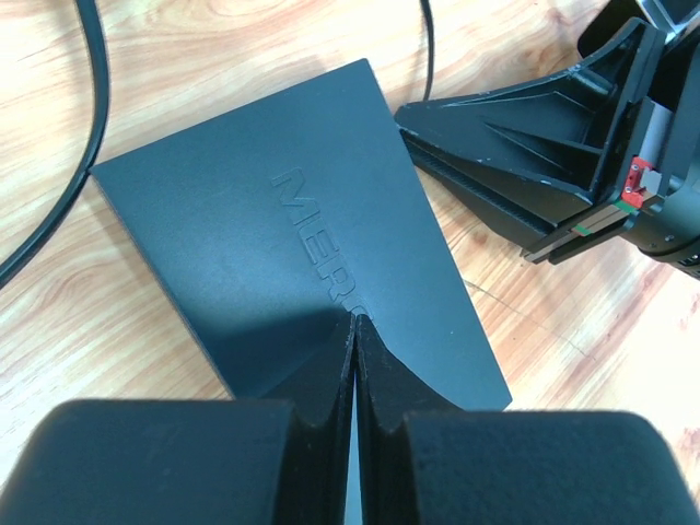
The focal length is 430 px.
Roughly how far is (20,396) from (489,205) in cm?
17.9

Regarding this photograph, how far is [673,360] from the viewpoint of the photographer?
1.026 ft

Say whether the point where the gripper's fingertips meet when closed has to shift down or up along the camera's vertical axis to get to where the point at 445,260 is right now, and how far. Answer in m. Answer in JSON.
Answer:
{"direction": "up", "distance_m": 0.022}

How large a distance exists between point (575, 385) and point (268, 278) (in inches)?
8.38

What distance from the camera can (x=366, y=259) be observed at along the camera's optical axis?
154 millimetres

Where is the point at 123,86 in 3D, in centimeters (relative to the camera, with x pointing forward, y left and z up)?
(13.8, 7.7, 5.9)

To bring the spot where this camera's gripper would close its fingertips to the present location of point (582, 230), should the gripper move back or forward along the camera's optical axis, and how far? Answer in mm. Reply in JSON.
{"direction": "forward", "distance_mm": 20}

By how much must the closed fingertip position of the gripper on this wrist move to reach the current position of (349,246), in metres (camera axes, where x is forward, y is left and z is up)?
(0.001, 0.002, 0.027)

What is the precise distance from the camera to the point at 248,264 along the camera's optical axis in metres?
0.133

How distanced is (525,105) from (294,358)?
0.139 m

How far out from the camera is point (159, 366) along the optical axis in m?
0.146

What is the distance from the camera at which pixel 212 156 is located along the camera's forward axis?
5.01 inches

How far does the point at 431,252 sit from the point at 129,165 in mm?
108

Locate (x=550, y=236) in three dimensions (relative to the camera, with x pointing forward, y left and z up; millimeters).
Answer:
(181, -82, 12)

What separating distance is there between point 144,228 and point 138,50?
0.214 ft

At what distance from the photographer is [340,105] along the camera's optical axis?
148mm

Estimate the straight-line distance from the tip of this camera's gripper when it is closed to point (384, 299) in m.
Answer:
0.017

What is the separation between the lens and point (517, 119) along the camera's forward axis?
0.176 metres

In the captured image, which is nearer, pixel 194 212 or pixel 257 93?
pixel 194 212

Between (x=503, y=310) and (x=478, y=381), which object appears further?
(x=503, y=310)

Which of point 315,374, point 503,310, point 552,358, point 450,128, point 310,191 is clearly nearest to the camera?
point 315,374

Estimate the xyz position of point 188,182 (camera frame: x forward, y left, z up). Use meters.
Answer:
(0.124, 0.049, 0.024)

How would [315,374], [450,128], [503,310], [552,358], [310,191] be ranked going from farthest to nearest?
1. [552,358]
2. [503,310]
3. [450,128]
4. [310,191]
5. [315,374]

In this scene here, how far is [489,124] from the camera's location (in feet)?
0.565

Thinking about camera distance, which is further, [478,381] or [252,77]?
[478,381]

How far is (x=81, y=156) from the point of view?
0.133 metres

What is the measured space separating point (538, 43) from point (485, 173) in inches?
4.80
